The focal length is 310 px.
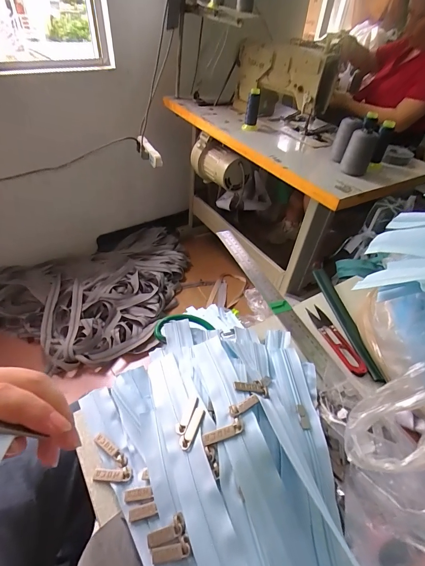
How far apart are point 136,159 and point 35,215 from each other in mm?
493

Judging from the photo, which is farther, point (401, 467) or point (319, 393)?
point (319, 393)

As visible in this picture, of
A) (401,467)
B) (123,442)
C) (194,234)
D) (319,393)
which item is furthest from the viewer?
(194,234)

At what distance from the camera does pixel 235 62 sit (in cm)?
124.5

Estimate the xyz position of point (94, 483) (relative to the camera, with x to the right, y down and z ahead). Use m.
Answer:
(-0.111, 0.188, 0.289)

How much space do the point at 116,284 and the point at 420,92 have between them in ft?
4.566

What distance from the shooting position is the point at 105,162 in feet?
4.276

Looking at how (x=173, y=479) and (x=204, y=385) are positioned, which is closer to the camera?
(x=173, y=479)

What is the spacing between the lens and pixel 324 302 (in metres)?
0.478

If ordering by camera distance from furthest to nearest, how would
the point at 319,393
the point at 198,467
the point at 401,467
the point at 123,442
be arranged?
the point at 319,393 → the point at 123,442 → the point at 198,467 → the point at 401,467

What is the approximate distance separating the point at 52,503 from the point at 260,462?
0.363 meters

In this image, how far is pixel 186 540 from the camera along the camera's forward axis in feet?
0.764

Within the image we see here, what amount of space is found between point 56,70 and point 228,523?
1.447 meters

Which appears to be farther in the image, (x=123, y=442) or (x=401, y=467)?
(x=123, y=442)

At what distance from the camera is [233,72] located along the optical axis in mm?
1282

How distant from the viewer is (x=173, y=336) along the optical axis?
0.401 meters

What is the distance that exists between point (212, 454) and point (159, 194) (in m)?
1.471

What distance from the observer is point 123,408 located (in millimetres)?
326

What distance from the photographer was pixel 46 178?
121.2 cm

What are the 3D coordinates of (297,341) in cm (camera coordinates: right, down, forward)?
(11.5, 8.0, 41.8)

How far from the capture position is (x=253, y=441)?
26.6 cm

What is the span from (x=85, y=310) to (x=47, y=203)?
48.8 centimetres

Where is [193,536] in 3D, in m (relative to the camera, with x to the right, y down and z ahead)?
(-0.014, 0.191, 0.232)
